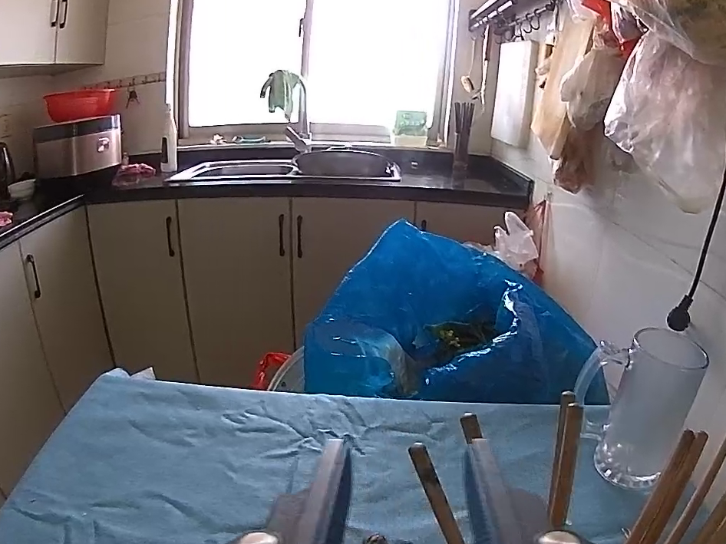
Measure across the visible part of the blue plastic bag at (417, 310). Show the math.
True span ≈ 40.1 cm
Edge pixels: (326, 305), (572, 319)
Span in the image = √((572 - 326)² + (319 - 305)²) = 246 px
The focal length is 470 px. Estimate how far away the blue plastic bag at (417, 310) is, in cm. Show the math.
Depth = focal length · true span / span in the image = 470 · 40.1 / 246 = 76.6 cm
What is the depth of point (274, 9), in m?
1.573
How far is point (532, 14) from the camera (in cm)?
116.7
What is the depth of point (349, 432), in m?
0.483
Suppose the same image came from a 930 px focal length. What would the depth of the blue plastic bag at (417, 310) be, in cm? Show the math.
Depth = focal length · true span / span in the image = 930 · 40.1 / 246 = 151.6 cm
